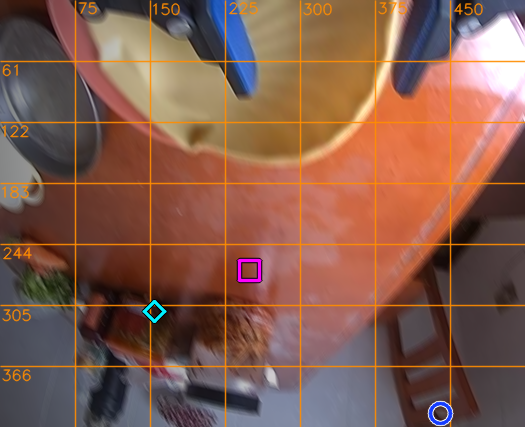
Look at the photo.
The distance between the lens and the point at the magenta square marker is 32.4 cm.
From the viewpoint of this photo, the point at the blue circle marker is 82.5 cm away.
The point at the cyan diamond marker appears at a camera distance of 45.5 cm.
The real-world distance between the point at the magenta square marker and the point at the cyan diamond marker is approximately 22.4 cm.
